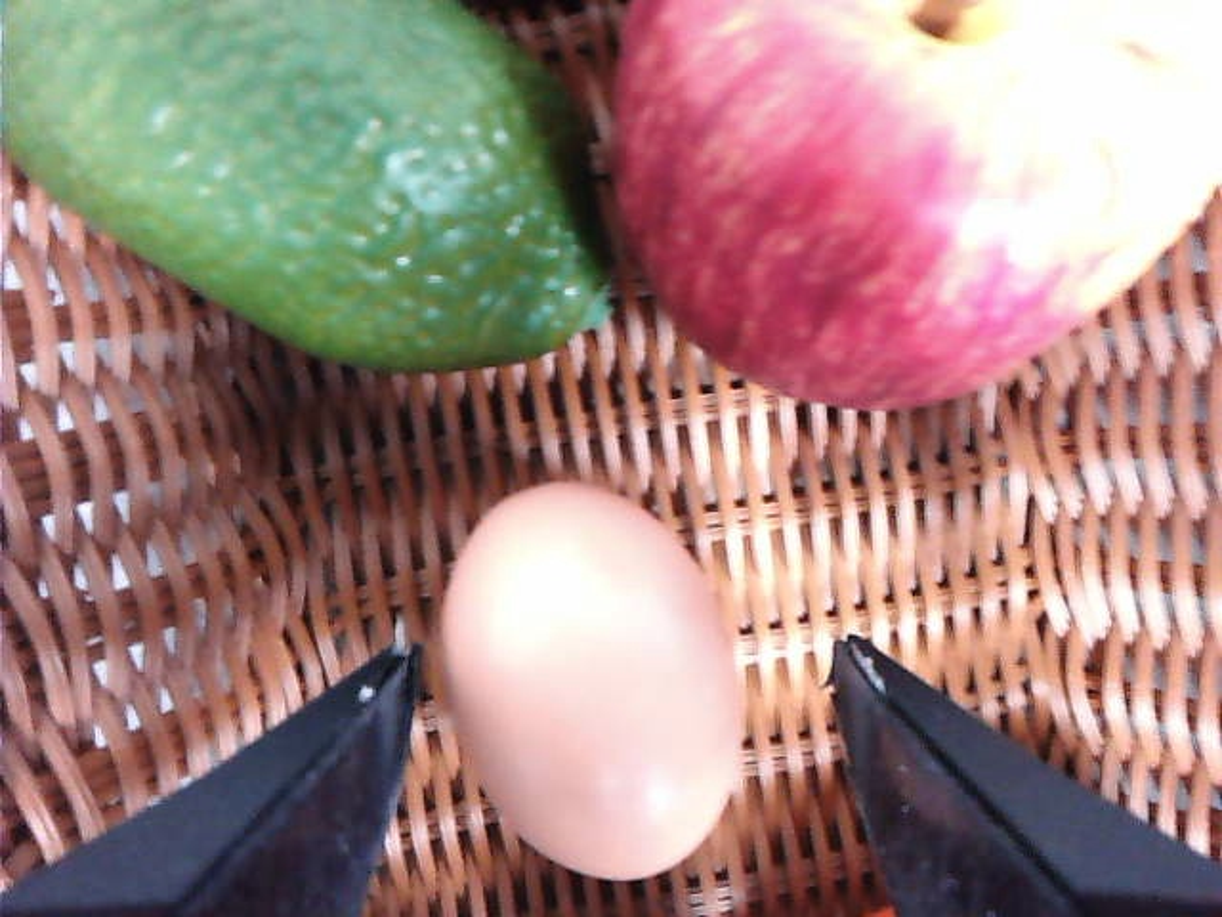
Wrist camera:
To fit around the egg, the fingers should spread four centimetres.
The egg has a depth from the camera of twelve centimetres.
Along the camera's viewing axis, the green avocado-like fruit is ten centimetres out.
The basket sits fourteen centimetres from the camera.
